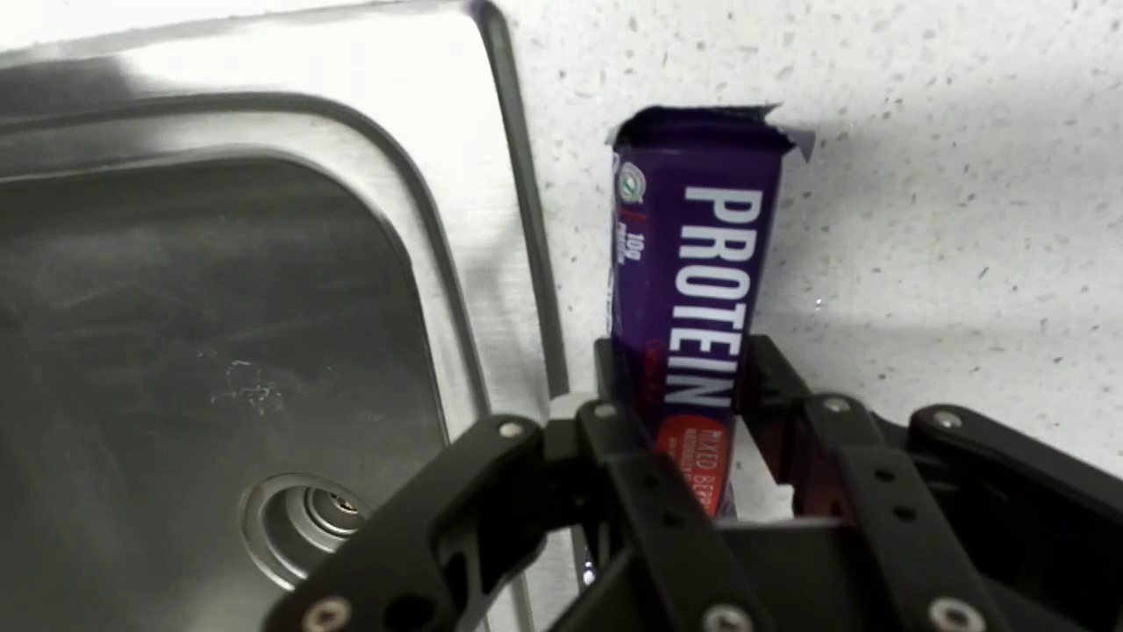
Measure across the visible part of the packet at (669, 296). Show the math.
Actual size ≈ 3.3 cm
Opposite edges: (611, 285), (753, 312)
Apparent size = √((753 − 611)² + (312 − 285)²) = 145 px
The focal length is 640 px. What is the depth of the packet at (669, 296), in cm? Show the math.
Distance = focal length × actual size ÷ apparent size = 640 × 3.3 ÷ 145 = 14.6 cm
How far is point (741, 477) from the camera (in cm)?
23.1
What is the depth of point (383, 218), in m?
0.218
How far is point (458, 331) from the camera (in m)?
0.226
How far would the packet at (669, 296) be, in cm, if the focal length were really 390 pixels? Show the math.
Distance = focal length × actual size ÷ apparent size = 390 × 3.3 ÷ 145 = 8.9 cm
